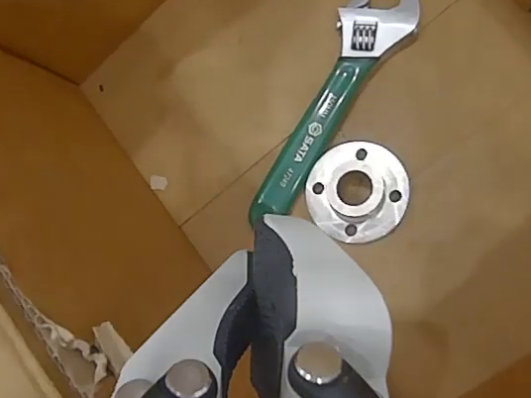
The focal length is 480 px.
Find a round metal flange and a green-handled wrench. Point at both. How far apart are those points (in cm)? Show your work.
Round metal flange: at (359, 186), depth ≈ 26.3 cm
Green-handled wrench: at (368, 31), depth ≈ 24.9 cm
Difference in the image plane ≈ 8.2 cm
Depth difference = 26.3 − 24.9 = 1.4 cm
Total distance = √(difference in the image plane² + depth difference²) = √(8.2² + 1.4²) = 8.3 cm
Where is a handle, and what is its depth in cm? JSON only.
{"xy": [328, 110], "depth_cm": 25.6}
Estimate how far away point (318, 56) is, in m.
0.265
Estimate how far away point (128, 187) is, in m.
0.266
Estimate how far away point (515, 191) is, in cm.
24.0
